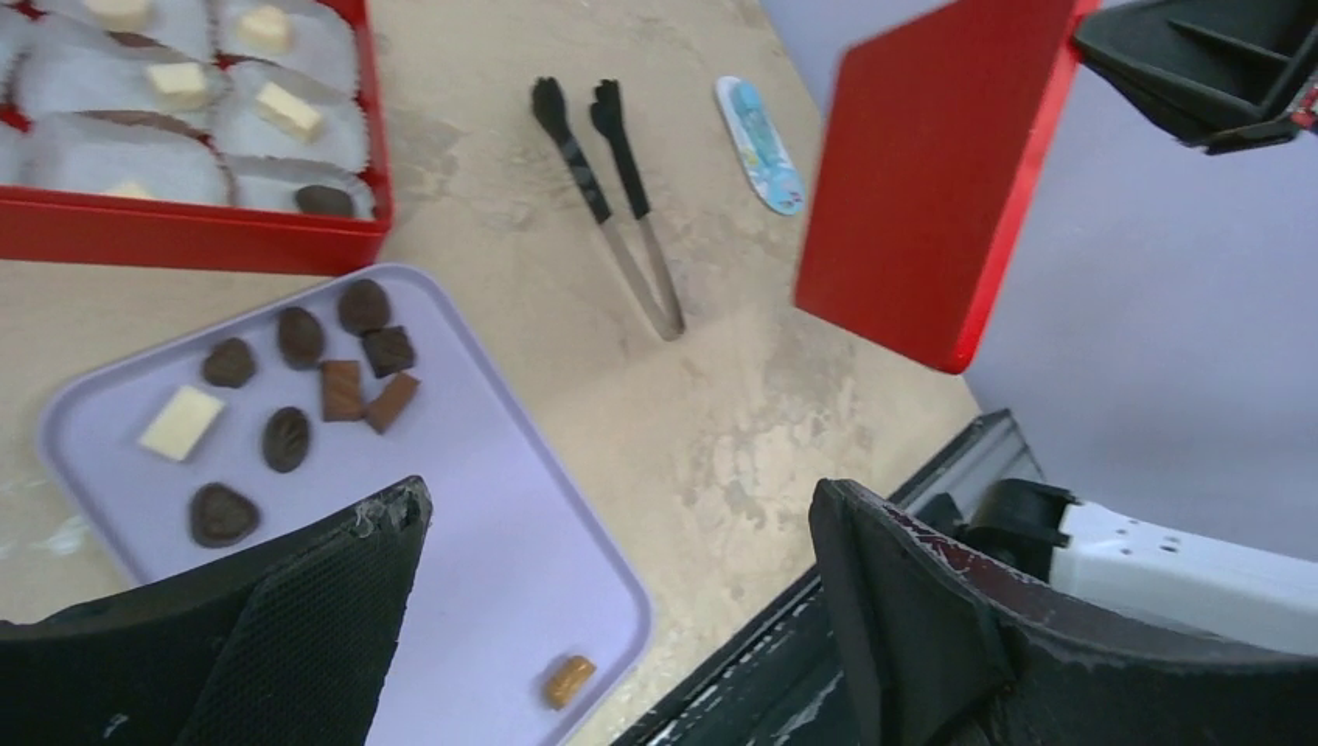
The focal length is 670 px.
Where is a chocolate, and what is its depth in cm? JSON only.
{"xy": [286, 439], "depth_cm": 36.0}
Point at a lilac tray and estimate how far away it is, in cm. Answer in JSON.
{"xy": [529, 594], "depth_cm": 41.9}
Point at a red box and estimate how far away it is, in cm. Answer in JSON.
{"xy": [61, 226], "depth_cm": 31.6}
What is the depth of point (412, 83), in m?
0.500
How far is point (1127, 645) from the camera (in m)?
0.062
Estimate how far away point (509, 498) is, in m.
0.433
